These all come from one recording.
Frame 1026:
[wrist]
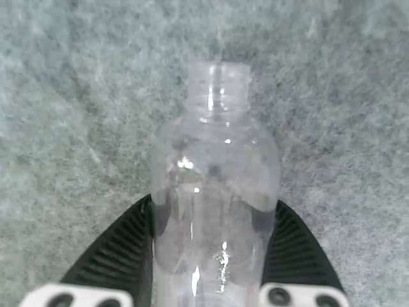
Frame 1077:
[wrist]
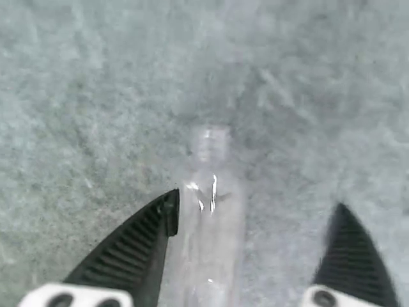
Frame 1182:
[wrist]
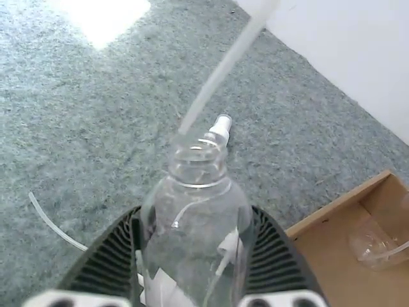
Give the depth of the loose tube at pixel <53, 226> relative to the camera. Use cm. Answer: 25.1 cm
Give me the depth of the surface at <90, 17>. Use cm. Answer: 44.0 cm
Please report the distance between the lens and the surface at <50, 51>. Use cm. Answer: 37.6 cm
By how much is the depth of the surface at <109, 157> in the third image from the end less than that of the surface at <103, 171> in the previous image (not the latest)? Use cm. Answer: 5.0 cm
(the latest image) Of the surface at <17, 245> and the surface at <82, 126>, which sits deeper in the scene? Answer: The surface at <82, 126>
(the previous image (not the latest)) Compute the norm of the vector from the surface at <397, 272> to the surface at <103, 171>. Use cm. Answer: 23.6 cm
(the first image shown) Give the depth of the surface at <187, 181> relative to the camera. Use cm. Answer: 11.3 cm
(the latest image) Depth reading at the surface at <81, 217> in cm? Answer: 26.1 cm
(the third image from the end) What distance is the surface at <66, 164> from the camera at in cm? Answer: 12.1 cm
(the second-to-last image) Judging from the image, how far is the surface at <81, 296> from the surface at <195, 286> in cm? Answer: 14.0 cm
